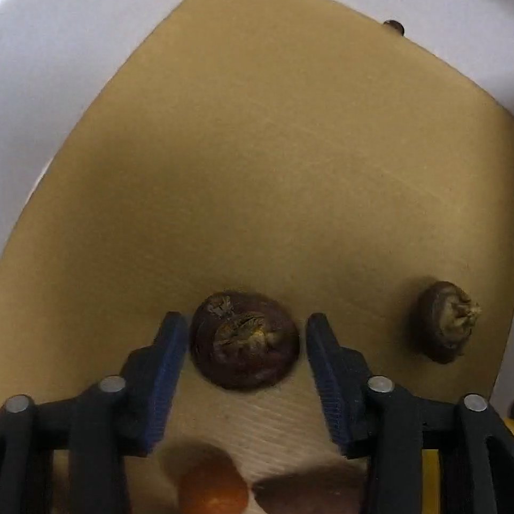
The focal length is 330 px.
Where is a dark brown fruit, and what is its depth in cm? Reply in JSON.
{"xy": [246, 344], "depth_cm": 10.1}
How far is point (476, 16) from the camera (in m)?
0.153
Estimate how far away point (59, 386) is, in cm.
12.5
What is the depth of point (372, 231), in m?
0.161
